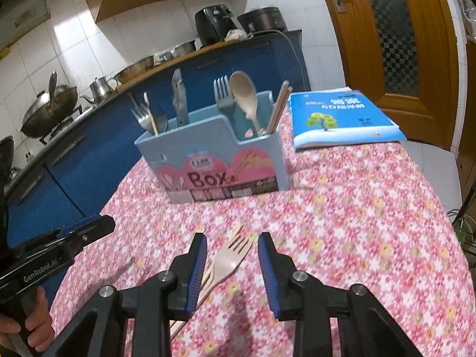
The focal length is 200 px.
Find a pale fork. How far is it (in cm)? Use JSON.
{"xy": [227, 259], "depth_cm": 20.0}
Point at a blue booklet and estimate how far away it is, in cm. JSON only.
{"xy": [339, 118], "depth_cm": 32.5}
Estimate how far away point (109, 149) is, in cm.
59.7
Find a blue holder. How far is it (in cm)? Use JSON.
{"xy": [207, 159], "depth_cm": 23.8}
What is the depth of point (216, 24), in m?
0.891
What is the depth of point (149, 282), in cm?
7.1
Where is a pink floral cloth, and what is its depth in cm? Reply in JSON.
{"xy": [361, 216], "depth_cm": 17.7}
